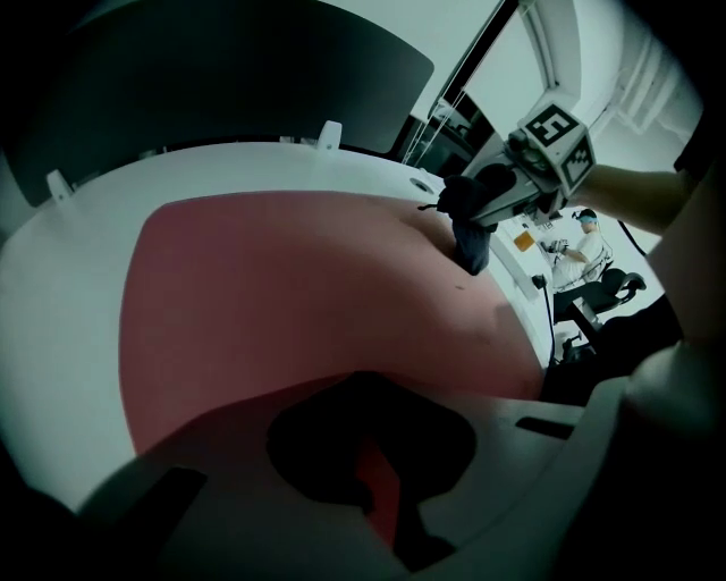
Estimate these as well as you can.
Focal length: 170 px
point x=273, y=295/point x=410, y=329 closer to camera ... point x=273, y=295
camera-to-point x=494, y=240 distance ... 0.340 m
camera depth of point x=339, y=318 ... 0.125 m
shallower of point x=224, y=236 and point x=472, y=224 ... point x=224, y=236
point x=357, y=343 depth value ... 0.121 m
